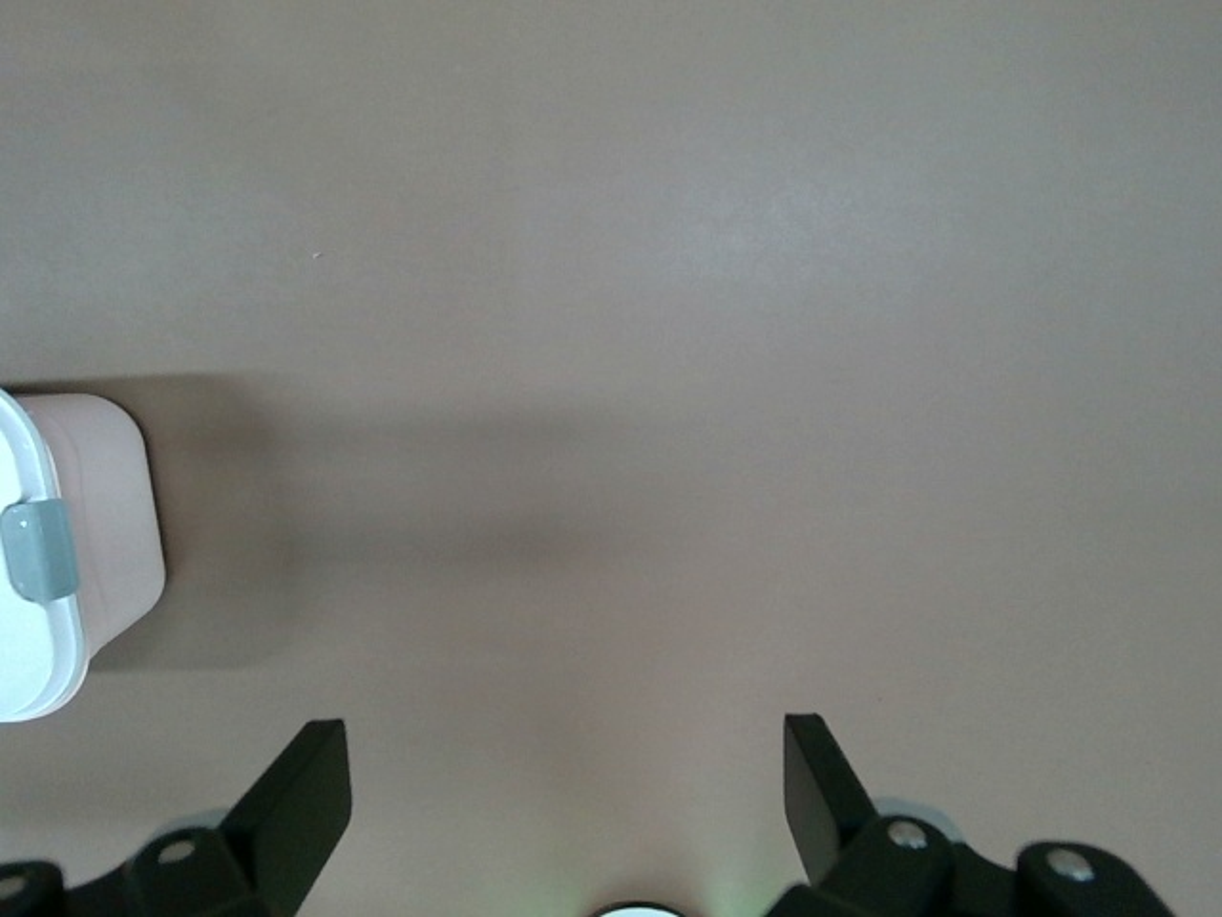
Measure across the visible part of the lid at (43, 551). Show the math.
Physical size ≈ 18.6 cm
Endpoints: (43, 444), (43, 713)
Apparent size = 713 − 444 = 269 px
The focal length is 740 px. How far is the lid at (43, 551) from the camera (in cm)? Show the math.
Distance = focal length × physical size / apparent size = 740 × 18.6 / 269 = 51.2 cm
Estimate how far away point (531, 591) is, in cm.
62.7
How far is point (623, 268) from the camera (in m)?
0.567
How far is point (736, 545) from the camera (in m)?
0.610
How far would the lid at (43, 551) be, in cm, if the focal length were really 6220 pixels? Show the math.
Distance = focal length × physical size / apparent size = 6220 × 18.6 / 269 = 430.1 cm
